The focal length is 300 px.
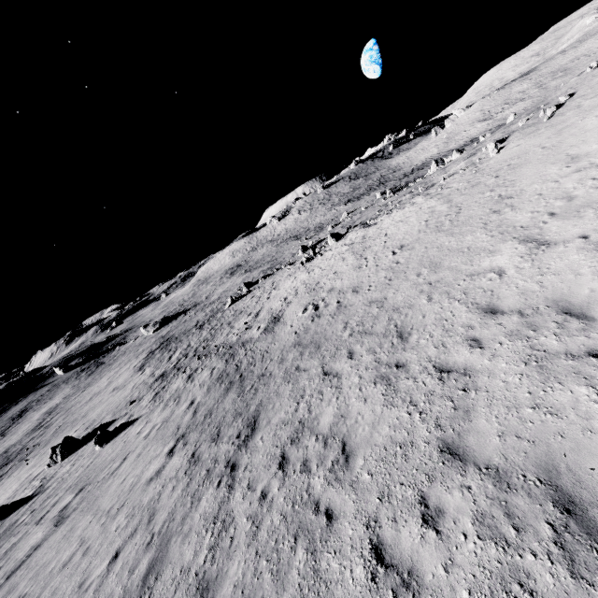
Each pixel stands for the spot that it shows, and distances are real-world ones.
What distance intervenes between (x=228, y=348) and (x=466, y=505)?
1790 cm

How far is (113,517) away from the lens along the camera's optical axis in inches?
415

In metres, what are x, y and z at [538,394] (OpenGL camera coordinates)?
(4.38, -1.75, -5.46)

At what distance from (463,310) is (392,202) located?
24431mm

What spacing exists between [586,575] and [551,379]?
2984 mm

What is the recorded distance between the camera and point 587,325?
5.95m

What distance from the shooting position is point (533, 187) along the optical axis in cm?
1141

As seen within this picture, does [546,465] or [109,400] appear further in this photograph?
[109,400]

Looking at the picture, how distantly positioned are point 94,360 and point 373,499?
296 ft

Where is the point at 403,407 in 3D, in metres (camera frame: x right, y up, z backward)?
(2.49, -2.60, -7.14)

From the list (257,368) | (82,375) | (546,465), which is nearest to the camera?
(546,465)

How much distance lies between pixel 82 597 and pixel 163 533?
2452mm

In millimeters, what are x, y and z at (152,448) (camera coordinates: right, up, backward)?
(-6679, -6849, -13656)

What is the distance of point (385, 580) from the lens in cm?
458

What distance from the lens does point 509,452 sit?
16.4 ft

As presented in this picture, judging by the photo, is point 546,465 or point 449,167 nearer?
point 546,465

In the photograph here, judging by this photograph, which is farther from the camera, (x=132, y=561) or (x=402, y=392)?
(x=132, y=561)

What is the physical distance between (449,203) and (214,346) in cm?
1898

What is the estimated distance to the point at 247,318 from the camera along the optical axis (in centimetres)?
2659

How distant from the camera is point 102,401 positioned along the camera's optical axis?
32.8 meters

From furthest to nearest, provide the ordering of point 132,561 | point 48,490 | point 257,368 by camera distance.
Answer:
point 48,490, point 257,368, point 132,561

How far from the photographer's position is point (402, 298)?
11.5 m

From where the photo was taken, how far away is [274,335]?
17.3 m
